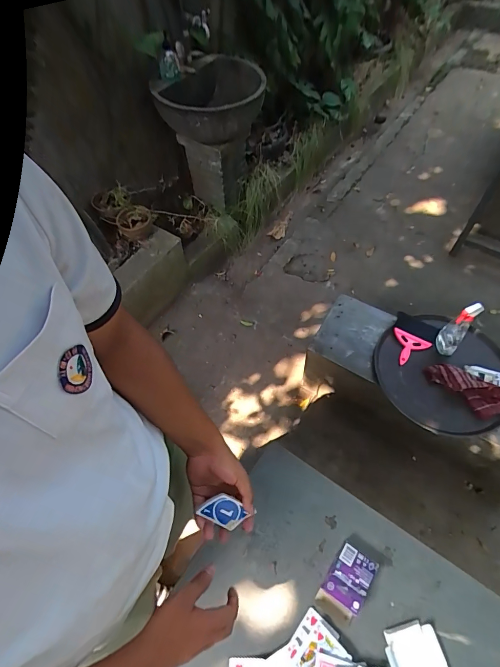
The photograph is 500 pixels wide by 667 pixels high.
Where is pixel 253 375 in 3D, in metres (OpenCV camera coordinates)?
(0.018, 0.191, 1.609)

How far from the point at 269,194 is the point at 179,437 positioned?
1761mm

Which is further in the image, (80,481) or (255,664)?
(255,664)

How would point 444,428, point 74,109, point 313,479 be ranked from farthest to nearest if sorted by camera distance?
1. point 74,109
2. point 444,428
3. point 313,479

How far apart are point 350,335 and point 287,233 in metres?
1.028

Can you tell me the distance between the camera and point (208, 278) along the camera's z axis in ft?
6.289

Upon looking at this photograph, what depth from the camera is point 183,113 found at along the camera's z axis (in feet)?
4.406

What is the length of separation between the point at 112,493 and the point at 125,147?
1.592m

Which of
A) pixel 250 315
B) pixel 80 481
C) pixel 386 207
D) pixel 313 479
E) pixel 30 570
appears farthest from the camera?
pixel 386 207

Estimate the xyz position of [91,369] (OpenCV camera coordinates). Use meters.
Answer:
(-0.127, 0.029, 0.282)

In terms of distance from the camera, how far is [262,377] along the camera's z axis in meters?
1.605

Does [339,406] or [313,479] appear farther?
[339,406]

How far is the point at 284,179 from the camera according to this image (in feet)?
7.216

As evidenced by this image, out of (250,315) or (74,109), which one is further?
(250,315)

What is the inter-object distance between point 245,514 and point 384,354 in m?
0.889

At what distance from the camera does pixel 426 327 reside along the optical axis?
4.257 ft

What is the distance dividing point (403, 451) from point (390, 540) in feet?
2.329

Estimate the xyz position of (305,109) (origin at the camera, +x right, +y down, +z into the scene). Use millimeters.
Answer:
(314, -1265, 1987)

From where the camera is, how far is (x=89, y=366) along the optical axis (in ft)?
0.911

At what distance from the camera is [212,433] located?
53.1 centimetres

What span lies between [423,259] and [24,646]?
88.21 inches

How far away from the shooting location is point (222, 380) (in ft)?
5.309

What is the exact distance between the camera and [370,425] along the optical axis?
1.373 m
